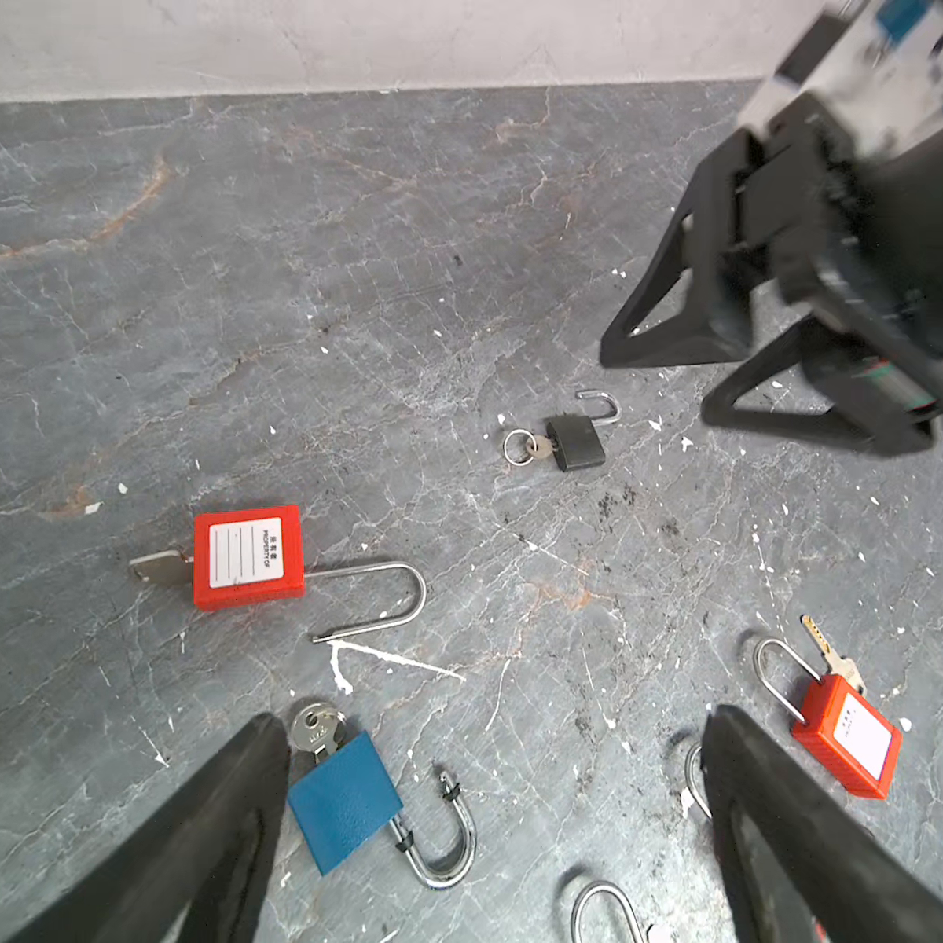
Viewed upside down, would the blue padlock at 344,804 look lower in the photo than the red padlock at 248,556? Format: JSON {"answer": "no"}
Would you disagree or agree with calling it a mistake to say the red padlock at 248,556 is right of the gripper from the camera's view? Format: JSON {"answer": "agree"}
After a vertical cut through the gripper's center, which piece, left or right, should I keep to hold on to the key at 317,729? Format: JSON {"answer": "left"}
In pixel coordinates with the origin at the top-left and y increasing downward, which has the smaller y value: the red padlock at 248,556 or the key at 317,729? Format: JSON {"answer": "the red padlock"}
